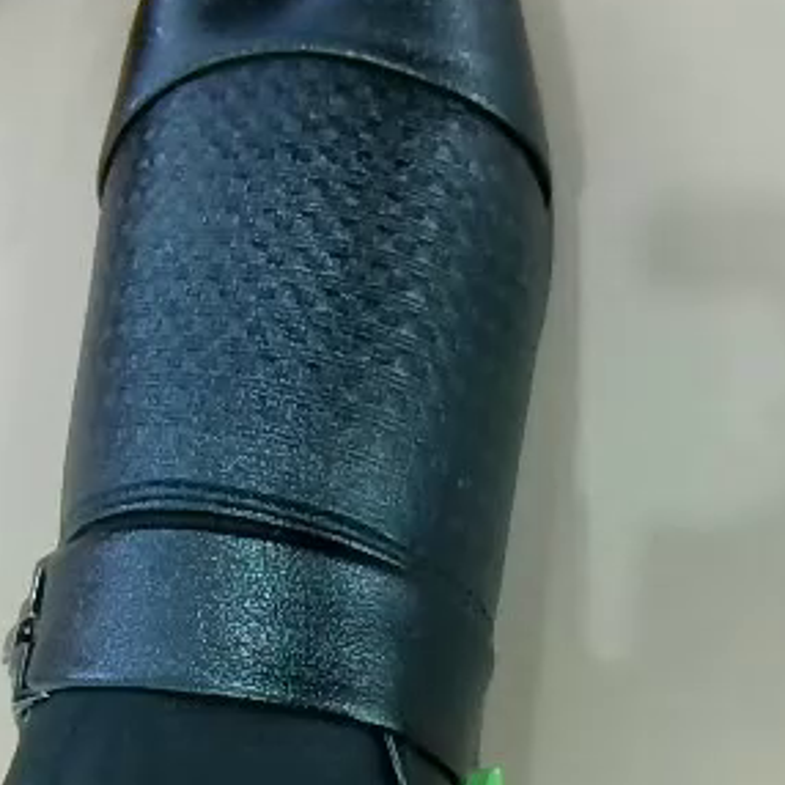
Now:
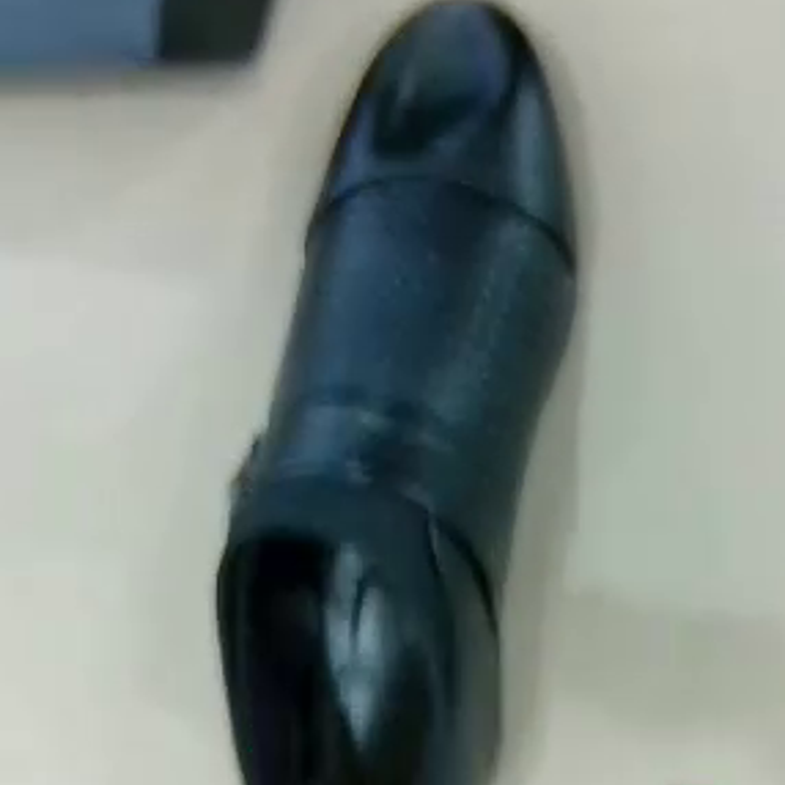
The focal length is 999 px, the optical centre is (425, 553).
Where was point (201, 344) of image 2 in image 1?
[16, 343]
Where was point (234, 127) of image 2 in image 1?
[42, 16]
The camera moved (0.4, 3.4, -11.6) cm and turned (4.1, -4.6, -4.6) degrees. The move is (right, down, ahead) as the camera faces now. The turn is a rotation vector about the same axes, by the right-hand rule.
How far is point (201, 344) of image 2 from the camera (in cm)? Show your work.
In image 1: (16, 343)
Lens distortion: too large to triangulate
Depth: about 34.9 cm
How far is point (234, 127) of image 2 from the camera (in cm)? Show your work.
In image 1: (42, 16)
Lens distortion: too large to triangulate
Depth: about 33.1 cm
